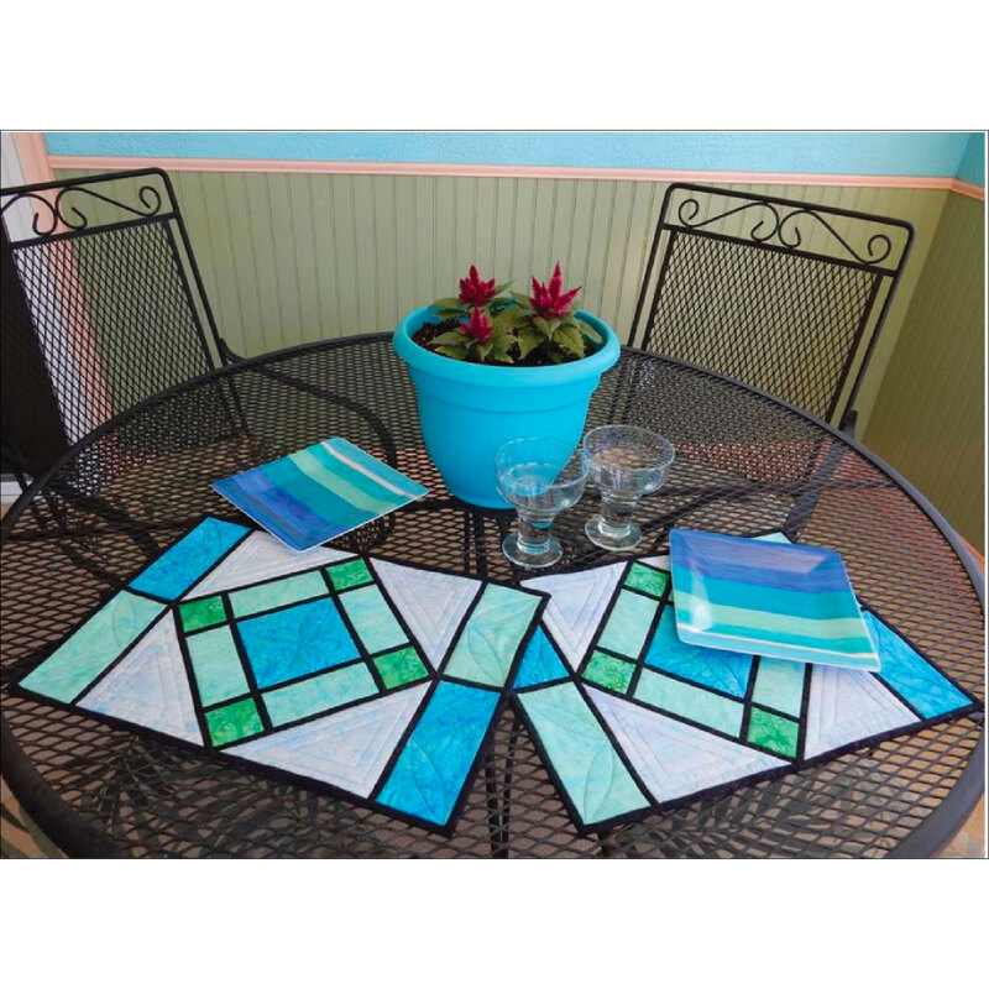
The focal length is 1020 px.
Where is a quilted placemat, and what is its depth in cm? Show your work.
Pixel: (304, 665)
Opposite edges: (71, 636), (508, 691)
Apparent span = √((508 - 71)² + (691 - 636)²) = 440 px
Real span ≈ 43.2 cm
Distance from the camera = focal length × real span / apparent span = 1020 × 43.2 / 440 = 100.1 cm
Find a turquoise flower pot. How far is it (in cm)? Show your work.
Pixel: (495, 407)
Opposite edges: (420, 422), (613, 365)
Apparent span = √((613 - 420)² + (422 - 365)²) = 201 px
Real span ≈ 22.8 cm
Distance from the camera = focal length × real span / apparent span = 1020 × 22.8 / 201 = 115.7 cm
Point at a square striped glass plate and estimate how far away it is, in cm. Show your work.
Pixel: (319, 493)
Opposite edges: (223, 496), (425, 488)
Apparent span = √((425 - 223)² + (496 - 488)²) = 202 px
Real span ≈ 24.4 cm
Distance from the camera = focal length × real span / apparent span = 1020 × 24.4 / 202 = 123.2 cm
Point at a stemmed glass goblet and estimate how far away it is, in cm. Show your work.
Pixel: (538, 495)
Opposite edges: (532, 566), (543, 439)
Apparent span = √((543 - 532)² + (566 - 439)²) = 127 px
Real span ≈ 14.4 cm
Distance from the camera = focal length × real span / apparent span = 1020 × 14.4 / 127 = 115.7 cm
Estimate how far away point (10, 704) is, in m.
0.966
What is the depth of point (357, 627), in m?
1.039
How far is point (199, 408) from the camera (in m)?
1.450
